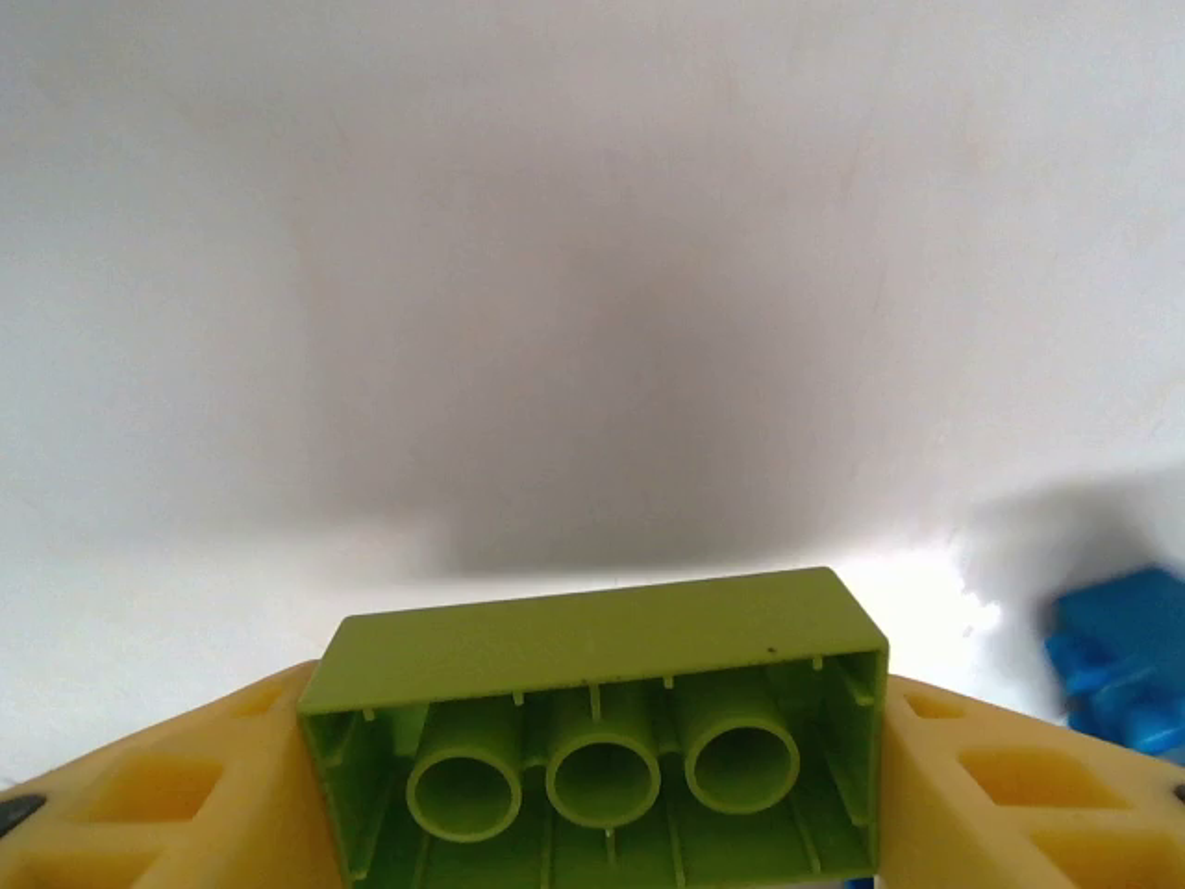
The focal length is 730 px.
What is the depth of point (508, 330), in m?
0.121
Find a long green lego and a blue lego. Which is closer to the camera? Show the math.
Long green lego: at (676, 736), depth ≈ 8.2 cm
Blue lego: at (1117, 643), depth ≈ 11.3 cm
Comparison: 8.2 < 11.3
Answer: long green lego
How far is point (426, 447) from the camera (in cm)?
12.6
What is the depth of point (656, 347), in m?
0.120
